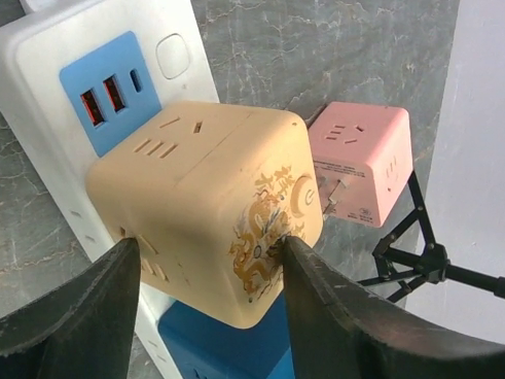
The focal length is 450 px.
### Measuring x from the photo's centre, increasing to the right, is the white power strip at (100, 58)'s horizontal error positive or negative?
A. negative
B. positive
A. negative

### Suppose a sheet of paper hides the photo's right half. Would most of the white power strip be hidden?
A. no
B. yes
A. no

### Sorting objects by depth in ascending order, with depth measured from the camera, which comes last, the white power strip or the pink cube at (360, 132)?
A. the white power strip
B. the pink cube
B. the pink cube

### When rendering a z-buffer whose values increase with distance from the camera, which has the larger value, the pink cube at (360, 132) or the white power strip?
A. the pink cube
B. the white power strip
A. the pink cube

